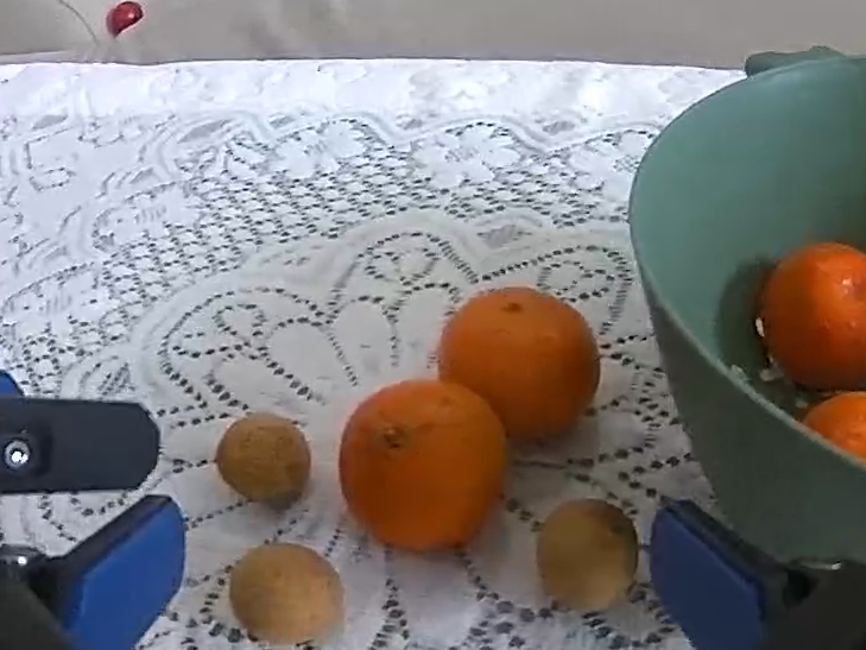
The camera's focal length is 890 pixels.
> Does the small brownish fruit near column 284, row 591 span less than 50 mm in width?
yes
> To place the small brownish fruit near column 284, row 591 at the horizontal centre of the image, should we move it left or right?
right
